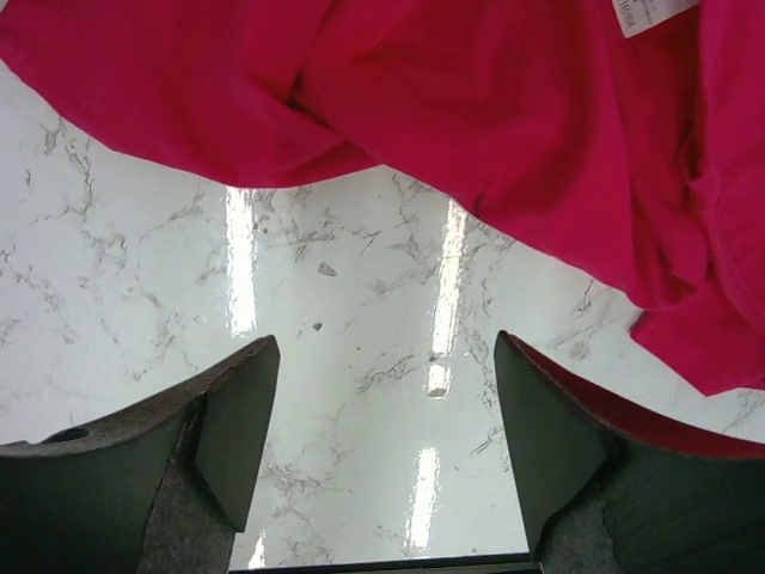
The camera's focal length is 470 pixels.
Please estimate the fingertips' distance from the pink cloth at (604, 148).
5.8 inches

